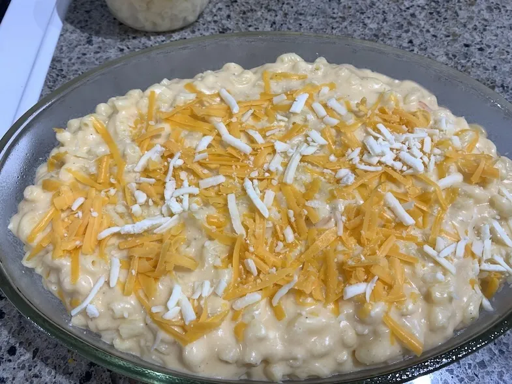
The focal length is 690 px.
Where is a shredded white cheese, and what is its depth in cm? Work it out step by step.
Position in the image: (235, 215)
Endpoints: (229, 193), (244, 236)
Size in the image = √((244 − 229)² + (236 − 193)²) = 46 px
True size ≈ 2.5 cm
Depth = focal length × true size ÷ size in the image = 690 × 2.5 ÷ 46 = 37.5 cm
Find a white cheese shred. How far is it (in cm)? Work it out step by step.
Position in the image: (255, 197)
Endpoints: (244, 178), (267, 218)
Size in the image = √((267 − 244)² + (218 − 178)²) = 46 px
True size ≈ 2.5 cm
Depth = focal length × true size ÷ size in the image = 690 × 2.5 ÷ 46 = 37.5 cm
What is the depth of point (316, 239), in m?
0.372
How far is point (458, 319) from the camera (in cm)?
37.3
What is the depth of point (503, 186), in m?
0.409
